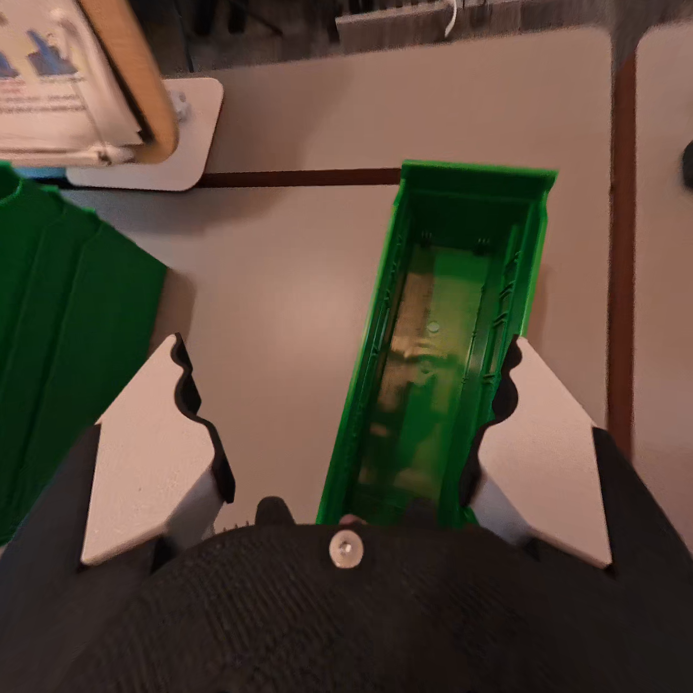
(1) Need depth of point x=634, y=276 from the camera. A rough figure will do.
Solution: about 273 millimeters
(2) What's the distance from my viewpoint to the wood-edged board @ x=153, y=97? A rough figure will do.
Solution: about 243 millimeters
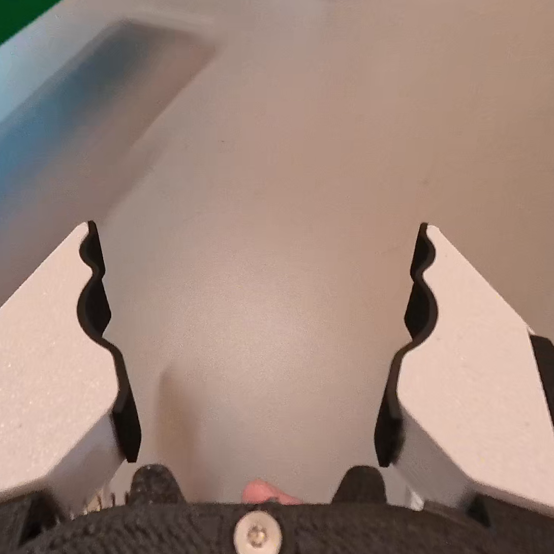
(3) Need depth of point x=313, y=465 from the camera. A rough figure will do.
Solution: about 172 millimeters
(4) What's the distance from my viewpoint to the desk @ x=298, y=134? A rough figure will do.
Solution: about 266 millimeters
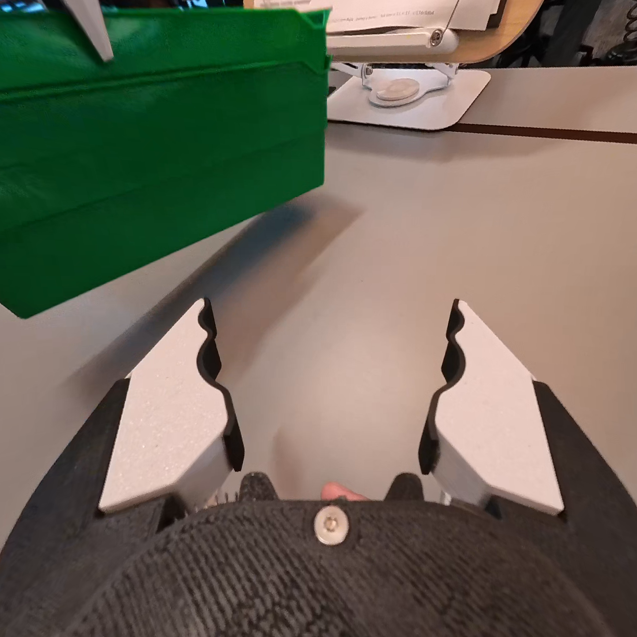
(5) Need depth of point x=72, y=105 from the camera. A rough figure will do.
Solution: about 156 millimeters
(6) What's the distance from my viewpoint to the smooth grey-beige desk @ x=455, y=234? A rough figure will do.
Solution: about 271 millimeters
